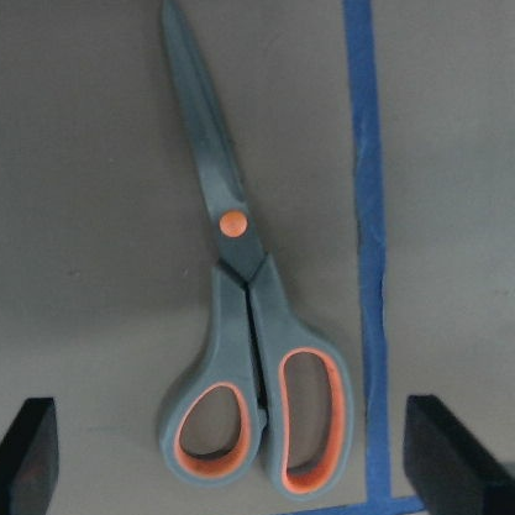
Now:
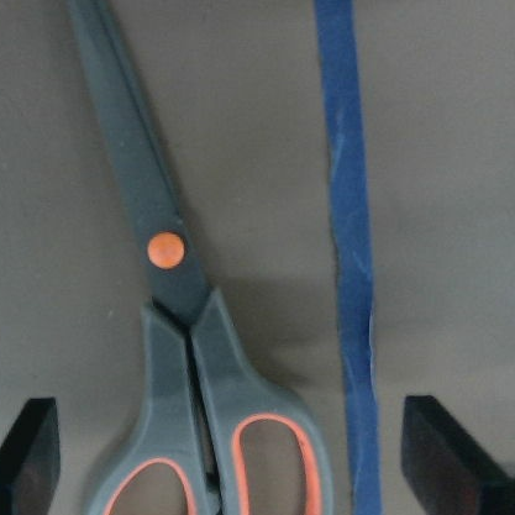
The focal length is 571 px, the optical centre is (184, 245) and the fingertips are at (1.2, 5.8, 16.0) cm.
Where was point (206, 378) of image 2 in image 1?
[260, 320]
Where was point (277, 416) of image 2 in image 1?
[312, 350]
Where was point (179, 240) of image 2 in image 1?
[243, 217]
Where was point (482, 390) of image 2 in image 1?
[466, 332]
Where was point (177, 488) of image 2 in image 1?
[233, 406]
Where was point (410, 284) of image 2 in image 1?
[415, 250]
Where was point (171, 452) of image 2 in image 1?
[231, 378]
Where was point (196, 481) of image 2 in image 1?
[251, 400]
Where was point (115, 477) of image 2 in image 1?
[188, 398]
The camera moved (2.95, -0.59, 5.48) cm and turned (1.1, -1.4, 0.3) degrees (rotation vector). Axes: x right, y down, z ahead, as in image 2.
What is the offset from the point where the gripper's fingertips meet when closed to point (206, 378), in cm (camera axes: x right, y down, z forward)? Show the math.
In image 1: (260, 320)
Lens distortion: small
Corrected for the turn = (260, 320) rotated by (-1.1, 1.4, -0.3) degrees = (275, 331)
Parallax in x = 275 - 206 = 69 px
Pixels from centre = 275 - 184 = 91 px
Depth = (focal length * move right - pixels from centre * move ahead) / parallax = (571 * 2.95 - 91 * 5.48) / 69 = (1684.45 - 498.68) / 69 = 1185.77 / 69 = 17.2 cm
Right of the camera = (x - centre x) * depth / focal length = (206 - 184) * 17.2 / 571 = 0.7 cm
Down from the camera = (y - centre y) * depth / focal length = (378 - 245) * 17.2 / 571 = 4.0 cm
From the fingertips = (right, down, depth) - fingertips = (0.7, 4.0, 17.2) - (1.2, 5.8, 16.0) = (-0.5, -1.8, 1.2) cm
Would the fingertips close on that exact spot? maybe
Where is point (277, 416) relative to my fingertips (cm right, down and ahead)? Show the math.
In image 1: (312, 350)
Lens distortion: small
Corrected for the turn = (312, 350) rotated by (-1.1, 1.4, -0.3) degrees = (328, 361)
Parallax in y = 361 - 416 = -55 px
Pixels from centre = 361 - 245 = 116 px
Depth = (focal length * move down - pixels from centre * move ahead) / parallax = (571 * (-0.59) - 116 * 5.48) / (-55) = (-336.89 - 635.68) / (-55) = -972.57 / (-55) = 17.7 cm
Right of the camera = (x - centre x) * depth / focal length = (277 - 184) * 17.7 / 571 = 2.9 cm
Down from the camera = (y - centre y) * depth / focal length = (416 - 245) * 17.7 / 571 = 5.3 cm
From the fingertips = (right, down, depth) - fingertips = (2.9, 5.3, 17.7) - (1.2, 5.8, 16.0) = (1.7, -0.5, 1.7) cm
Would the fingertips close on that exact spot? no
